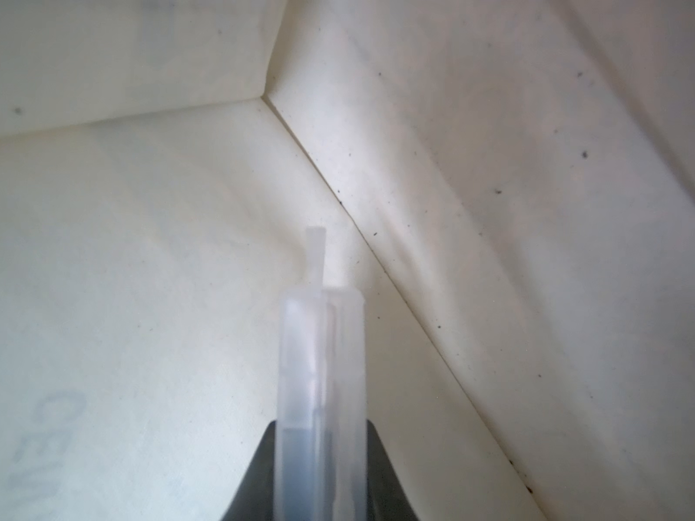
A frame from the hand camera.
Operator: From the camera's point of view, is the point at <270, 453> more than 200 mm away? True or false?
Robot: False.
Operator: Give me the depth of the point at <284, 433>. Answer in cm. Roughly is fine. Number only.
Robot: 8
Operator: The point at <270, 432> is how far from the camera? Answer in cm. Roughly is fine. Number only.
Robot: 8
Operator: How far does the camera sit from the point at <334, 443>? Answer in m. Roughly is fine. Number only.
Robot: 0.08
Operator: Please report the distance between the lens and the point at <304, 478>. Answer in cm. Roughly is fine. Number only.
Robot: 8
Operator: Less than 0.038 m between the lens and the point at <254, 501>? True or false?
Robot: False.
